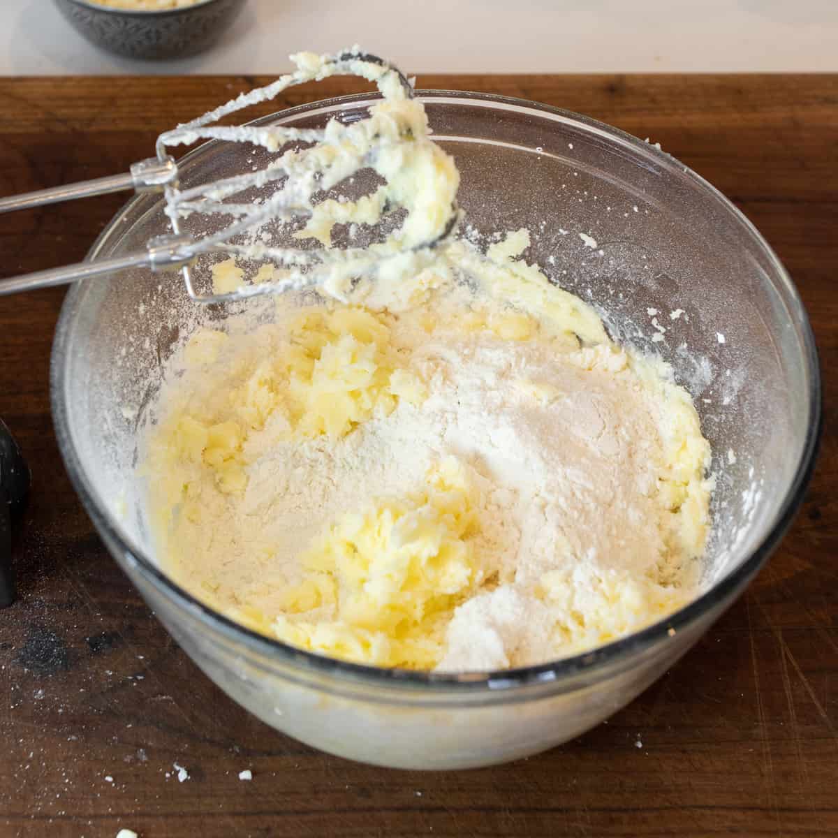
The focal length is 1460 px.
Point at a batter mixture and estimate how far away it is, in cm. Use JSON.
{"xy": [427, 456], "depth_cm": 52.1}
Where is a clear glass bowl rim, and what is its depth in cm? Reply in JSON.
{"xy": [502, 676], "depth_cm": 39.9}
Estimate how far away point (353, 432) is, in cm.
53.6
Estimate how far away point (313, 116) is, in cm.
54.5
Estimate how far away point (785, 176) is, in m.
0.64
